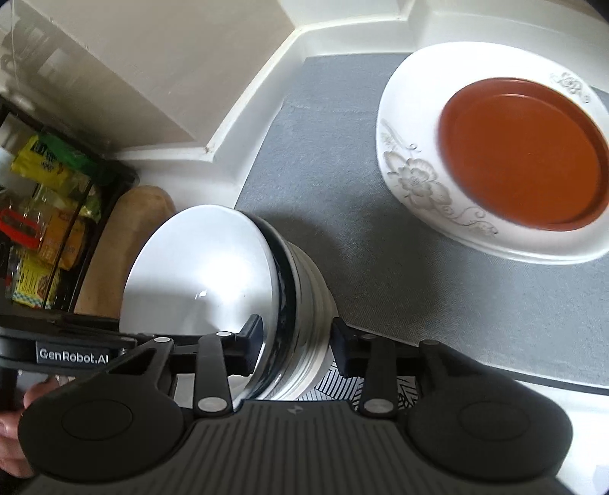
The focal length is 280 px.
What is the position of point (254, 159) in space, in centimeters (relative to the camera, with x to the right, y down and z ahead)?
(-5.0, -10.3, 29.0)

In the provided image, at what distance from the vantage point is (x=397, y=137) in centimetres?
19.1

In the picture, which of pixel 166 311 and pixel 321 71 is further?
pixel 321 71

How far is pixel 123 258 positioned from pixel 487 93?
472 mm

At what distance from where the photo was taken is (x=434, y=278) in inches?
6.77

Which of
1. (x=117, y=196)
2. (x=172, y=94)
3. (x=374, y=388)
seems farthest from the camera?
(x=117, y=196)

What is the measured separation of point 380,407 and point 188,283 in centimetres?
14.3

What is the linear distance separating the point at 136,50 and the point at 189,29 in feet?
0.193

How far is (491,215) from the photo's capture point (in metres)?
0.152

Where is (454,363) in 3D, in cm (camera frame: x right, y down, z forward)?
(4.5, 3.1, 6.9)

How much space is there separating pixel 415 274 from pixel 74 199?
515 mm

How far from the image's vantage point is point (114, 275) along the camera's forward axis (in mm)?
347

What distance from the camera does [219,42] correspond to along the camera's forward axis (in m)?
0.218

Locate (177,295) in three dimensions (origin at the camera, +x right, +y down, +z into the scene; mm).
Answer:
(-76, 25, 163)

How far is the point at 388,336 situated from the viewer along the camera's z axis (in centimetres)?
17.4

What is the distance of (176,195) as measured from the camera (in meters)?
0.344

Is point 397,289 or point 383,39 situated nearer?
point 397,289

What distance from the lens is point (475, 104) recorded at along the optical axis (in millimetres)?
178

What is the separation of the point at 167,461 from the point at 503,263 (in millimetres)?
197

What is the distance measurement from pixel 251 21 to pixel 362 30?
0.130m

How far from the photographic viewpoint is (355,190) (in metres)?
0.220

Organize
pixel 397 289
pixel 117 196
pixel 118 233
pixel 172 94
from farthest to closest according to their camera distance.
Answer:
pixel 117 196, pixel 118 233, pixel 172 94, pixel 397 289

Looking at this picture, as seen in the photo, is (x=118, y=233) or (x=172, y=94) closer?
(x=172, y=94)
